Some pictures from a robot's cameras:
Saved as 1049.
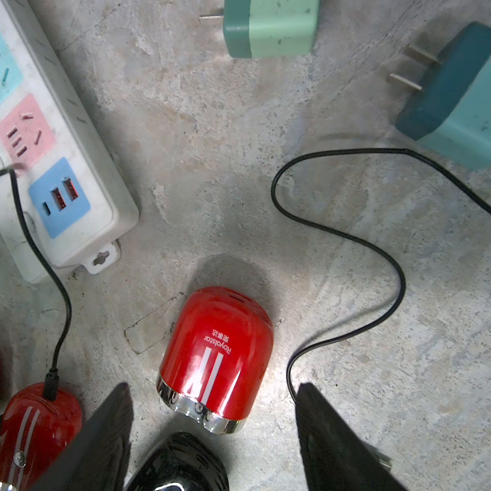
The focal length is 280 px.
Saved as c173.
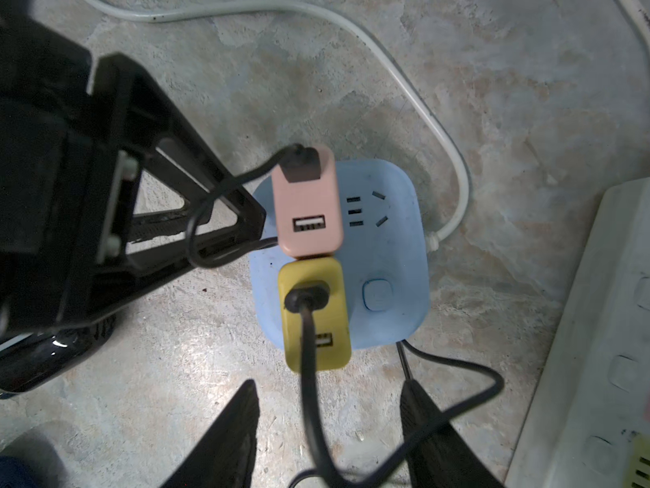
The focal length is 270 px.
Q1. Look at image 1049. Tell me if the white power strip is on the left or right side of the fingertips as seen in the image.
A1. left

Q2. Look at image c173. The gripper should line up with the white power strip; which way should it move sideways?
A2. right

